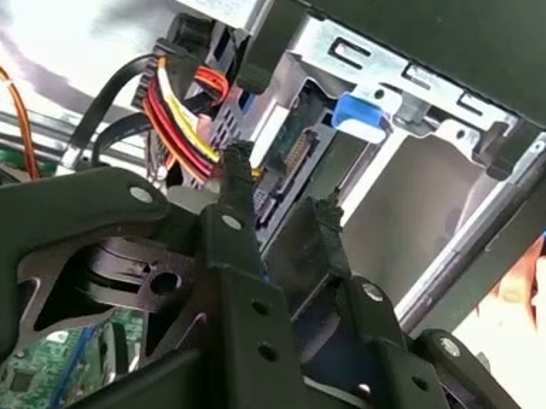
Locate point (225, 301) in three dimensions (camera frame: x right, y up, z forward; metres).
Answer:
(-0.007, -0.015, 0.087)

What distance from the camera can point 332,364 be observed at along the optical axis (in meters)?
0.115

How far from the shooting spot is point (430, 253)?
238 millimetres

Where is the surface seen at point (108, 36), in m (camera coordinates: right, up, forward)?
(-0.088, 0.089, 0.300)

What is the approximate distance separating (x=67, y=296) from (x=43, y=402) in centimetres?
37.4

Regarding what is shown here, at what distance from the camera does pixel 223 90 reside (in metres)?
0.228

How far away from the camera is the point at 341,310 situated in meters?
0.121

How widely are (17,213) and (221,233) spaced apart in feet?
0.127

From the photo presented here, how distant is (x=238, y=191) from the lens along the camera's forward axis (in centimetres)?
13.3

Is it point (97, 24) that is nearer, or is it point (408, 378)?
point (408, 378)

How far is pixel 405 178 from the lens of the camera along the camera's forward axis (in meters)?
0.272

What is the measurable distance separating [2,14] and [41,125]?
2.45 inches

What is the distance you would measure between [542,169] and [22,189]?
169 mm

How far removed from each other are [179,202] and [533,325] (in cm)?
41.1

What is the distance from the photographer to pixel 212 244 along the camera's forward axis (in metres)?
0.104

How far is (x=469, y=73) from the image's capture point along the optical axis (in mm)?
166

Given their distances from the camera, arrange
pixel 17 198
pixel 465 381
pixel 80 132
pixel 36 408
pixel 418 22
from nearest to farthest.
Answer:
pixel 17 198 → pixel 465 381 → pixel 418 22 → pixel 80 132 → pixel 36 408

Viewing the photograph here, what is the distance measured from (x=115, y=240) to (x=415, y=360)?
0.058 m

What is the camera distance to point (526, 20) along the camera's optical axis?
0.161 meters

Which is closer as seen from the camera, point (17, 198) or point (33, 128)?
point (17, 198)

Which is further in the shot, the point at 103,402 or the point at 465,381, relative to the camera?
the point at 465,381

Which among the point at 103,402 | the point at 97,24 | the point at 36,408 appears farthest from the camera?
the point at 36,408

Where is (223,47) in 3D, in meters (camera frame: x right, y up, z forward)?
(-0.022, 0.069, 0.254)
